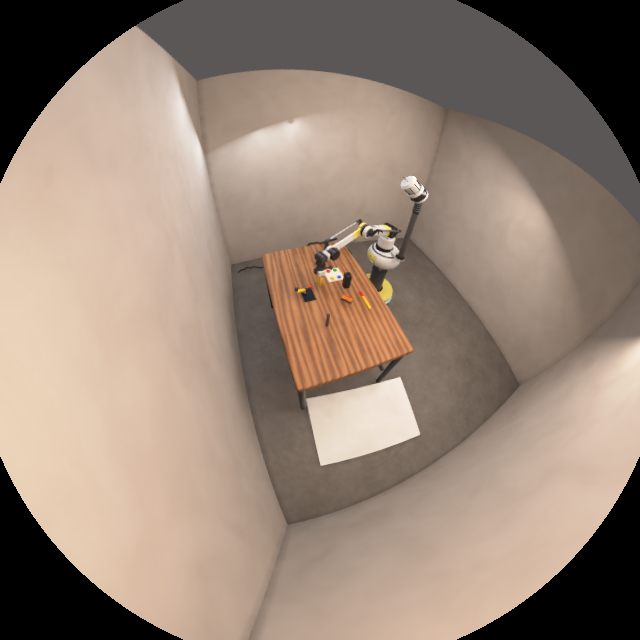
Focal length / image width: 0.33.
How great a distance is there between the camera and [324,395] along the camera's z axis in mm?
1807

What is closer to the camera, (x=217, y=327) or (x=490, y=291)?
(x=217, y=327)

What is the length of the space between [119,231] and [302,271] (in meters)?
1.418

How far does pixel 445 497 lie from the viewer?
714mm

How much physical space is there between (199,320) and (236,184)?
185.0cm

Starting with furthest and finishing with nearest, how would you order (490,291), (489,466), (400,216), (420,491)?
(400,216) > (490,291) > (420,491) > (489,466)

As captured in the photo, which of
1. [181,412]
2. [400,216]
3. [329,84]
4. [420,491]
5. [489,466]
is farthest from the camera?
[400,216]

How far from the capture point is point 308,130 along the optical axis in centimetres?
166.8

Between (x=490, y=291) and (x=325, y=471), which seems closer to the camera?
(x=325, y=471)

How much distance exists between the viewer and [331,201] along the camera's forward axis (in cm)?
256.0

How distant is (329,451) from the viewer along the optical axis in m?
1.510

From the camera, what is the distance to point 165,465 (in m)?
0.347

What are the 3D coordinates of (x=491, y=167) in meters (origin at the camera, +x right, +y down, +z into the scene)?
(2.135, -1.898, 1.472)

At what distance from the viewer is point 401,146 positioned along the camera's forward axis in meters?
2.039

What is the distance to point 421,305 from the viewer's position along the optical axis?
2544 mm

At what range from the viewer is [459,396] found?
182.0 centimetres

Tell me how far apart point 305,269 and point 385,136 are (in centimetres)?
219.6

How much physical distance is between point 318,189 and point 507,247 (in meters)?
2.547

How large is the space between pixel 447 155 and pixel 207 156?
3188mm

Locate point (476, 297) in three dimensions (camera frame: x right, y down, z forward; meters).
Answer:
(2.291, -0.329, 2.463)

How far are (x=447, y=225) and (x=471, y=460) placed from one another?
10.105 feet

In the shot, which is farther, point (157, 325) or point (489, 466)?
point (489, 466)

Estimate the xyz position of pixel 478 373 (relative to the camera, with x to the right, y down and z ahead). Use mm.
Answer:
(1921, 648, 1976)
